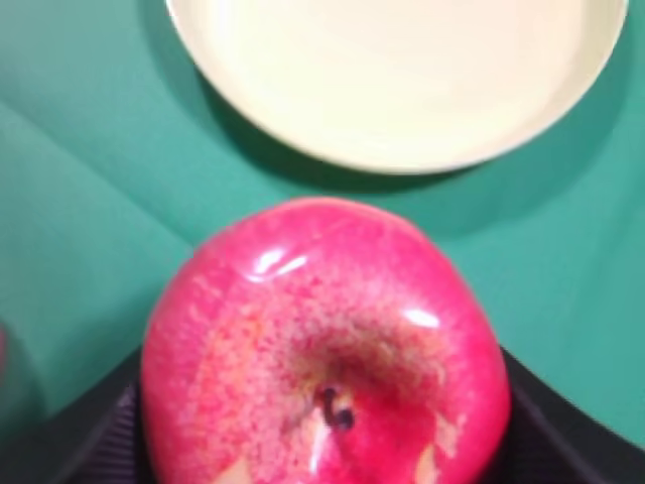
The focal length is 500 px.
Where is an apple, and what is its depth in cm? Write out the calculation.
Location: (320, 350)
Edges: (145, 340), (496, 340)
Size in the image = 496 - 145 = 351 px
True size ≈ 6.5 cm
Depth = focal length × true size / size in the image = 500 × 6.5 / 351 = 9.3 cm
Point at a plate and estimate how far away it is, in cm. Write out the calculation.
Location: (386, 86)
Edges: (215, 87), (589, 87)
Size in the image = 589 - 215 = 374 px
True size ≈ 15.4 cm
Depth = focal length × true size / size in the image = 500 × 15.4 / 374 = 20.6 cm
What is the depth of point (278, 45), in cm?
22.1
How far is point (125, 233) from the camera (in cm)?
20.3
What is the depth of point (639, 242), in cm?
21.6
